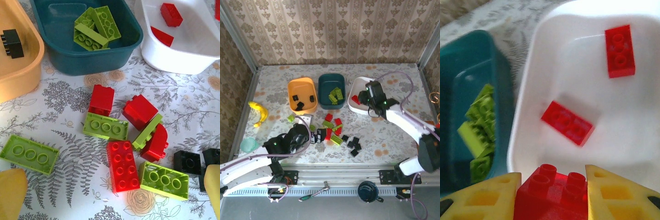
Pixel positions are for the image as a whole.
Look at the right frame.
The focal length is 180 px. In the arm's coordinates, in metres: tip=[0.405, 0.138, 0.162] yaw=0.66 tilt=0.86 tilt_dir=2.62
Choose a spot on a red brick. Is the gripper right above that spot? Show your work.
Red brick: pixel (554, 183)
Spot straight below the gripper: (549, 178)
Gap right in the picture: about 0.009 m
Gap up in the picture: about -0.002 m
Picture right, in the arm's axes = (cos(yaw), sin(yaw)) = (cos(0.66), sin(0.66)) = (0.790, 0.613)
Picture up, in the arm's axes = (-sin(yaw), cos(yaw)) = (-0.613, 0.790)
Move = gap right * picture right + gap up * picture up = 0.009 * (0.790, 0.613) + (-0.002) * (-0.613, 0.790) = (0.008, 0.004) m
Goal = tip + move = (0.405, 0.138) + (0.008, 0.004) = (0.413, 0.142) m
Distance to move = sqrt(0.008^2 + 0.004^2) = 0.009 m
Lined up (within 0.02 m)? 0.009 < 0.02, so yes
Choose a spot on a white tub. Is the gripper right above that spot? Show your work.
White tub: pixel (642, 119)
Spot straight below the gripper: (549, 178)
Gap right in the picture: about 0.061 m
Gap up in the picture: about 0.061 m
Picture right, in the arm's axes = (cos(yaw), sin(yaw)) = (cos(0.66), sin(0.66)) = (0.790, 0.613)
Picture up, in the arm's axes = (-sin(yaw), cos(yaw)) = (-0.613, 0.790)
Move = gap right * picture right + gap up * picture up = 0.061 * (0.790, 0.613) + 0.061 * (-0.613, 0.790) = (0.011, 0.086) m
Goal = tip + move = (0.405, 0.138) + (0.011, 0.086) = (0.416, 0.224) m
Distance to move = sqrt(0.011^2 + 0.086^2) = 0.087 m
Lined up (within 0.02 m)? 0.087 >= 0.02, so no
